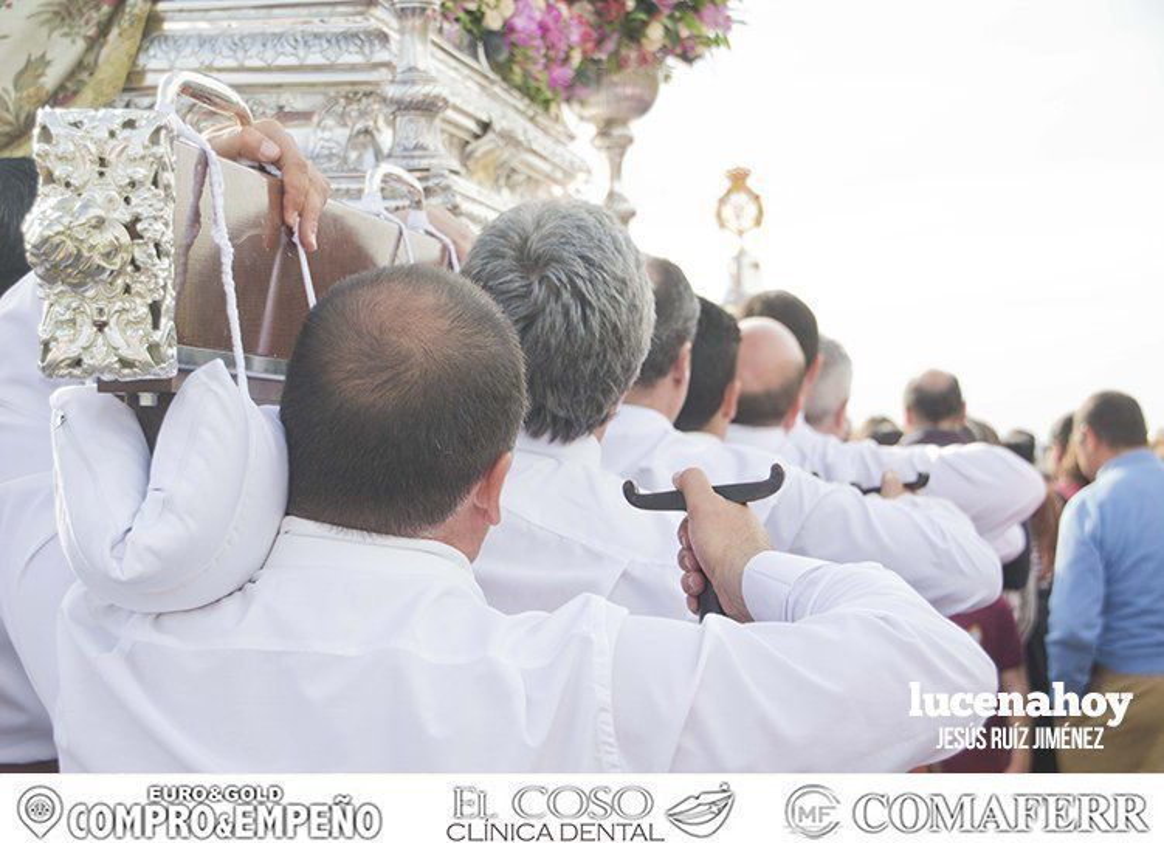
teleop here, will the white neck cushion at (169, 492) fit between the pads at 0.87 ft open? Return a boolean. True
